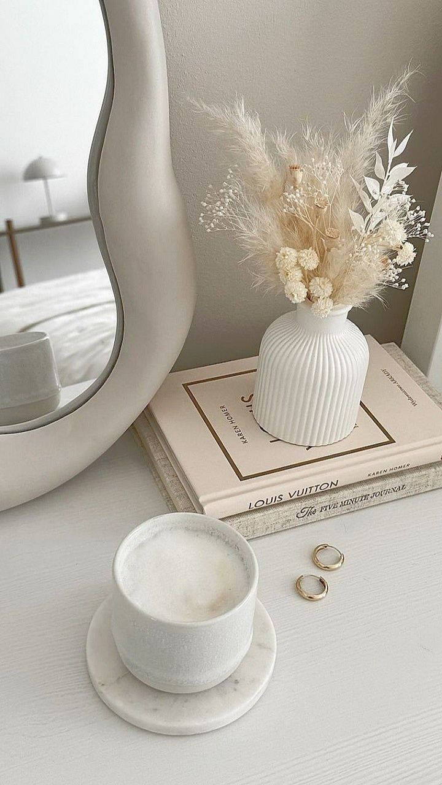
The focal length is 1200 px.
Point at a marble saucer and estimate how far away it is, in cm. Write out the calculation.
Pixel: (174, 704)
Edge pixels: (90, 679), (266, 685)
Apparent size = sqrt((266 - 90)^2 + (685 - 679)^2) = 176 px
True size: about 11.4 cm
Distance from the camera = focal length * true size / apparent size = 1200 * 11.4 / 176 = 77.7 cm
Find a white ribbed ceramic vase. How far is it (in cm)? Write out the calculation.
Pixel: (310, 376)
Edge pixels: (297, 443), (333, 308)
Apparent size = sqrt((333 - 297)^2 + (443 - 308)^2) = 140 px
True size: about 10.3 cm
Distance from the camera = focal length * true size / apparent size = 1200 * 10.3 / 140 = 88.3 cm
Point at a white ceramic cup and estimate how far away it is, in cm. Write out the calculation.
Pixel: (182, 639)
Edge pixels: (176, 692), (190, 513)
Apparent size = sqrt((190 - 176)^2 + (692 - 513)^2) = 180 px
True size: about 11.1 cm
Distance from the camera = focal length * true size / apparent size = 1200 * 11.1 / 180 = 74.0 cm
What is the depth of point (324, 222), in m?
0.832
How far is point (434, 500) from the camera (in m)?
0.930
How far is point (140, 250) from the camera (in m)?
0.830
